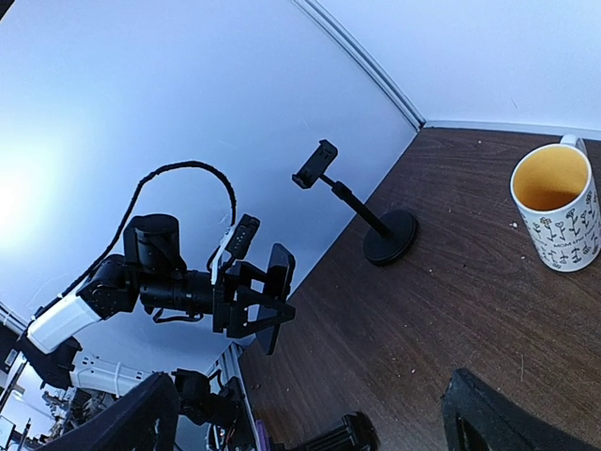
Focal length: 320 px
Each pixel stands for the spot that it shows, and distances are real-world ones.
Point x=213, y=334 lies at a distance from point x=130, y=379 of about 29.2 centimeters.
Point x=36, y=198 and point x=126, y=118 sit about 27.0 centimeters from each other.
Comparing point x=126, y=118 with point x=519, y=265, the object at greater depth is point x=126, y=118.
